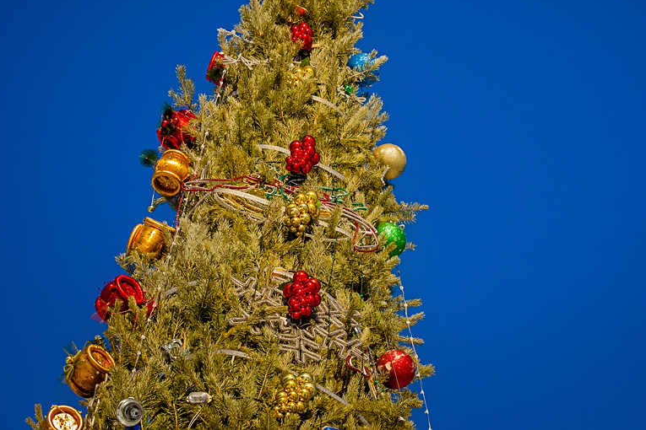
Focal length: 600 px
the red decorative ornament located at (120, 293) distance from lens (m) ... 3.3
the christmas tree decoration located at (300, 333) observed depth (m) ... 3.2
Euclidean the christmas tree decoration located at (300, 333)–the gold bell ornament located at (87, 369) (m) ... 1.1
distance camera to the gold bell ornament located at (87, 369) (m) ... 3.1
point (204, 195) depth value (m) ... 3.6
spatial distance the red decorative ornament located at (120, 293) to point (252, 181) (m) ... 0.9
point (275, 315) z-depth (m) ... 3.2
